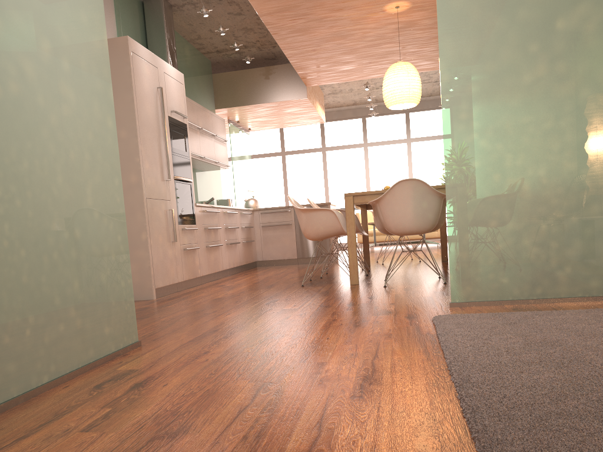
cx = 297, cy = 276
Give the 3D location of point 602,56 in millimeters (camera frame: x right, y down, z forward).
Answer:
(1641, -1182, 2796)

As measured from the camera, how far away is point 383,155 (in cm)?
1250

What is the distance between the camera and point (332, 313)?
315 centimetres

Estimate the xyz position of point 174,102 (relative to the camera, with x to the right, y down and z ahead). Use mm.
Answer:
(-1257, -1783, 5312)

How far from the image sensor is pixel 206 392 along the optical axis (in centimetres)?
175

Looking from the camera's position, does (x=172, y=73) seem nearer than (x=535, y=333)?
No

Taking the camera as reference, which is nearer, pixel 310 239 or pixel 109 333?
pixel 109 333

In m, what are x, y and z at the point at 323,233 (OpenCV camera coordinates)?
(0.24, -0.40, 4.78)

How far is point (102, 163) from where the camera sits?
238 cm

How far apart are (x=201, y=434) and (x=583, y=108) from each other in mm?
2684

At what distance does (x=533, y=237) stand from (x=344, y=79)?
586 centimetres

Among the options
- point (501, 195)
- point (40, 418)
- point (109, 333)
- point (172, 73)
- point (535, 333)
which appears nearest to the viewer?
point (40, 418)

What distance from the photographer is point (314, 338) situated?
2.48 meters

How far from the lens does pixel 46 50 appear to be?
2034 mm

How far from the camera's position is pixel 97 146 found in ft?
7.70

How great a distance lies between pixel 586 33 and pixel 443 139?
907mm

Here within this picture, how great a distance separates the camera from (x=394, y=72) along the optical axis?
213 inches

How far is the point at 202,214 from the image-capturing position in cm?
589

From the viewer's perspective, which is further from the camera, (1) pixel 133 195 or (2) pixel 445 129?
(1) pixel 133 195

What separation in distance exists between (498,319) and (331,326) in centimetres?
83

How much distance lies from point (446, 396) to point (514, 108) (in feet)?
6.69

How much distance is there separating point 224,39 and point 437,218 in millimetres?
5046

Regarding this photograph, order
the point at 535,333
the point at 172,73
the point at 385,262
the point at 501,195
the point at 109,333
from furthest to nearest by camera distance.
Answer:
the point at 385,262 > the point at 172,73 > the point at 501,195 > the point at 109,333 > the point at 535,333
